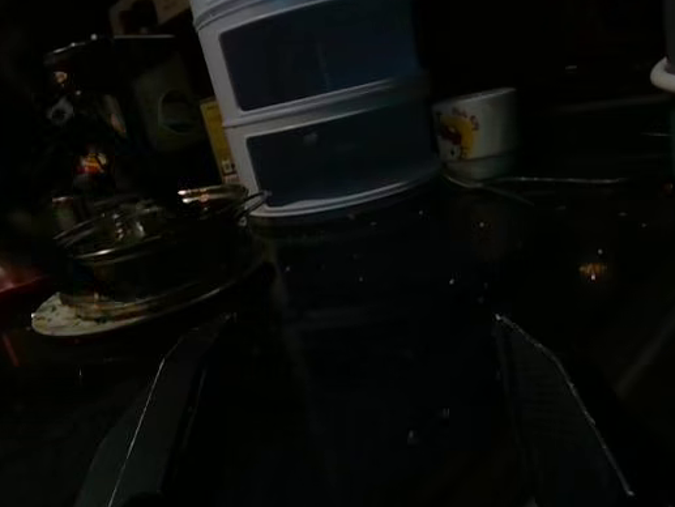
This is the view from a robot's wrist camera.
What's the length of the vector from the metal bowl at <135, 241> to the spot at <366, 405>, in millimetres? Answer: 217 mm
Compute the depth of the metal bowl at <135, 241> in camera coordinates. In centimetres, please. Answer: 36.1 cm
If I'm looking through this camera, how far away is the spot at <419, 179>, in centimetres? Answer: 55.2 cm
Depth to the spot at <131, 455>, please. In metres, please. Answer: 0.070 m
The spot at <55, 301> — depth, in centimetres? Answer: 44.9 cm
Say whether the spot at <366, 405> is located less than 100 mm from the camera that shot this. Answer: No
